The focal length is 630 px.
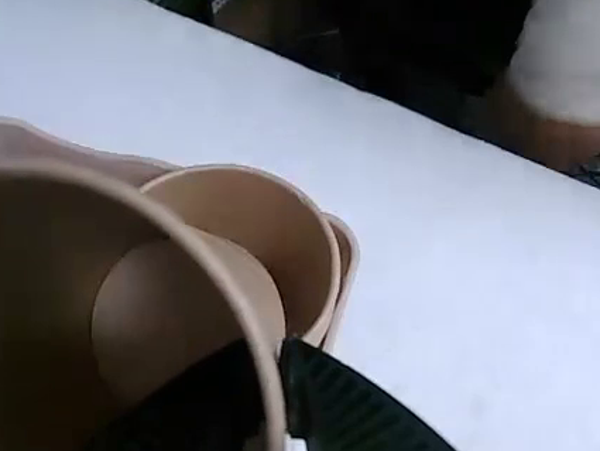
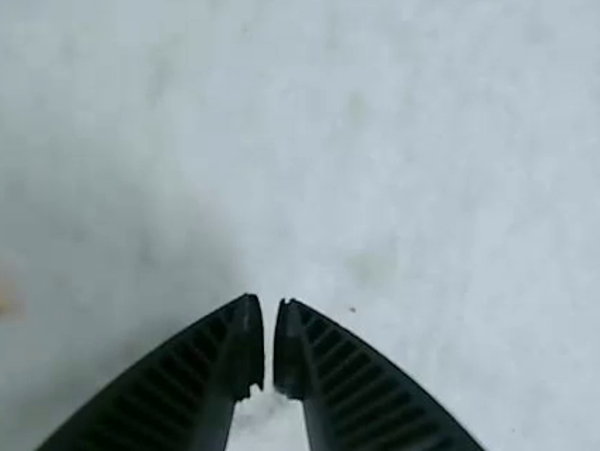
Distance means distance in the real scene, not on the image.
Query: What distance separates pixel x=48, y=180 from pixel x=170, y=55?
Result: 35 millimetres
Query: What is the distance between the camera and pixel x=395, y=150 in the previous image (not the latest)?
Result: 441 millimetres
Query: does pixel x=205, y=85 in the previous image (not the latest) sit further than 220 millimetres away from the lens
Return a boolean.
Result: True
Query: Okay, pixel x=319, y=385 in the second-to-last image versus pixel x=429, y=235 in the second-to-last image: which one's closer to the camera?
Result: Pixel x=319, y=385 in the second-to-last image
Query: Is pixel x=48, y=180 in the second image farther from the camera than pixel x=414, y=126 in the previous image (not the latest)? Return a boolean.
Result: False
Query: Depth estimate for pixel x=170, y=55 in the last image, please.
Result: 132 millimetres
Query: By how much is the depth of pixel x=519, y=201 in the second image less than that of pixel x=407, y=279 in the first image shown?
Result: 228 millimetres
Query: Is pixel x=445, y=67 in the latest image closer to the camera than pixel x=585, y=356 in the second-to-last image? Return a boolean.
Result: True
